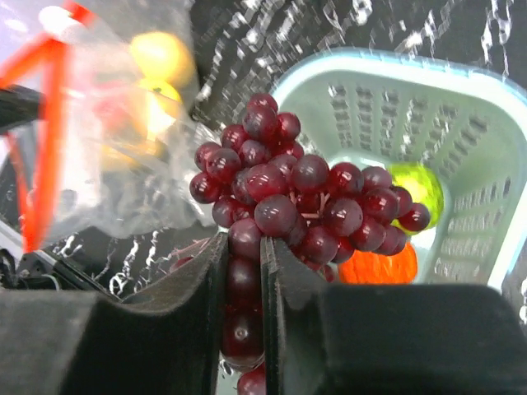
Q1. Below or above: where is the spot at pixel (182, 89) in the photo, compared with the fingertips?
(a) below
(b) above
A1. b

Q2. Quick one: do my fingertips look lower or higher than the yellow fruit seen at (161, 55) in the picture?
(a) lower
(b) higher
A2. a

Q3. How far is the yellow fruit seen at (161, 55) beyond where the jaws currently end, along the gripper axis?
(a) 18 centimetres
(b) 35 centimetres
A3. b

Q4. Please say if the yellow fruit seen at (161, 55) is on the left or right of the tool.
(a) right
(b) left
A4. b

